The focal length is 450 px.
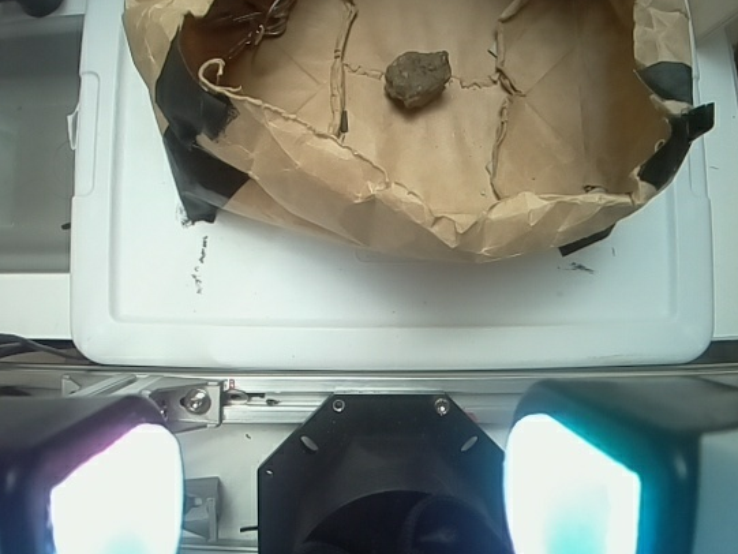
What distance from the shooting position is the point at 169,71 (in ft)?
0.509

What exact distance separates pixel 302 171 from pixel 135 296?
16.9 cm

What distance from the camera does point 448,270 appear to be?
0.279m

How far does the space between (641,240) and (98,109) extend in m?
0.356

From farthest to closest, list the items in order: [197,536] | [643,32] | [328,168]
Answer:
[197,536], [643,32], [328,168]

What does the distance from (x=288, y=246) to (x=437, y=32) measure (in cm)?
16.6

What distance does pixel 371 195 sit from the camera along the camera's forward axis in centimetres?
15.7

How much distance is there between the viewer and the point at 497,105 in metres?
0.284

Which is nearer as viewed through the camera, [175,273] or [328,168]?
[328,168]

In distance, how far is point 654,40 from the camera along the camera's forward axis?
0.607 feet

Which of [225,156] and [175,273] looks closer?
[225,156]

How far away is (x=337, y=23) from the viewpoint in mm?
276

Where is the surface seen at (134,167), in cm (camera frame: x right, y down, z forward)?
(-14.8, -6.9, 26.8)

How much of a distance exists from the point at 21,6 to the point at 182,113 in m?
0.231

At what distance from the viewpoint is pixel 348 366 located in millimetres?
274

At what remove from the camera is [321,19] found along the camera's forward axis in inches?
10.83

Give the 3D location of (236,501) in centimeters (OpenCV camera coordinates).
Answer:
(-8.0, 13.7, 26.6)

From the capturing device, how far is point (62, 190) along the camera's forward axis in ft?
1.002

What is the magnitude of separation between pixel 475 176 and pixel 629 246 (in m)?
0.106

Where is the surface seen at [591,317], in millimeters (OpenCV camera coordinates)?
(137, 25, 284)

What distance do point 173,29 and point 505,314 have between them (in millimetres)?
230

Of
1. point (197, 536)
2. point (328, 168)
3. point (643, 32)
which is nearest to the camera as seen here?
point (328, 168)

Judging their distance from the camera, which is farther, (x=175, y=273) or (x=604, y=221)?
(x=175, y=273)
